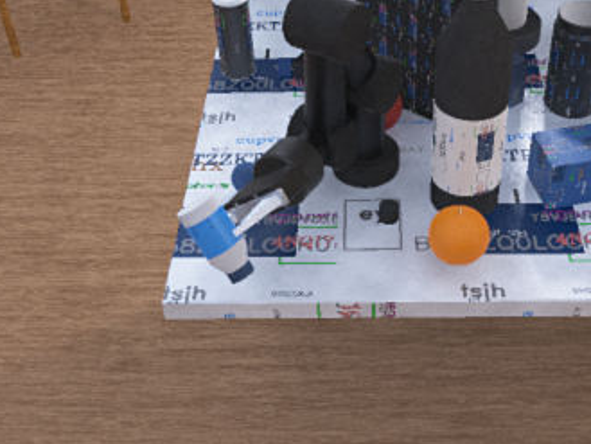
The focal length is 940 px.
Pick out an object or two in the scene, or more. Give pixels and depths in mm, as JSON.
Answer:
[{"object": "can", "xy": [234, 33], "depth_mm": 1382}, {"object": "jar", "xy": [579, 58], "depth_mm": 1247}, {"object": "bottle", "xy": [471, 101], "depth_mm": 1058}]

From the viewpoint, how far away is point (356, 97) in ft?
3.770

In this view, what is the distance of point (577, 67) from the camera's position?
4.122 ft

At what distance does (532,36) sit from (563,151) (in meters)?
0.340

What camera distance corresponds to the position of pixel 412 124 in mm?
1333

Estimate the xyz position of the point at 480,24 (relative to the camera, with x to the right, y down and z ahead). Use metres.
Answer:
(0.202, -0.215, 1.012)

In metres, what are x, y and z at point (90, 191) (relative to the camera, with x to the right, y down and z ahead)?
(-0.548, -0.083, 2.549)

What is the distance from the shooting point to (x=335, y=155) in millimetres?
1170

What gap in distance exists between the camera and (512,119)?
132.8 centimetres

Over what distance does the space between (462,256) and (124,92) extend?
6.516ft

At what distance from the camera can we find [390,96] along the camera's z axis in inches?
45.83

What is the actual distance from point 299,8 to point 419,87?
1.097 feet

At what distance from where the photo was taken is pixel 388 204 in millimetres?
1180

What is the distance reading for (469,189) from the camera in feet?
3.760
